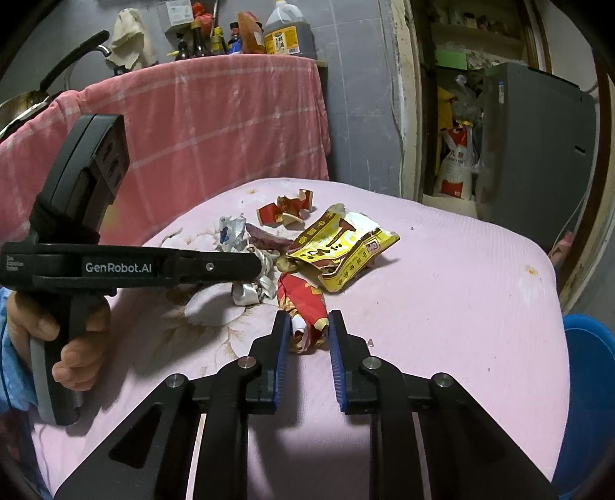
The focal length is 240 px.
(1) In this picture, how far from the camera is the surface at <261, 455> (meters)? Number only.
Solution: 0.077
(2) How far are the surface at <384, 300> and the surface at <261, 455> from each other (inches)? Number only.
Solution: 4.7
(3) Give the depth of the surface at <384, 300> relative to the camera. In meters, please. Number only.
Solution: 0.149
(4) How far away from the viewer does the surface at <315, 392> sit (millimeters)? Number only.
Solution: 103
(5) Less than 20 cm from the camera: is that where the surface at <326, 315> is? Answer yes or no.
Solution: yes
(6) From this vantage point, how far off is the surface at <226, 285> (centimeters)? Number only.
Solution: 17.3
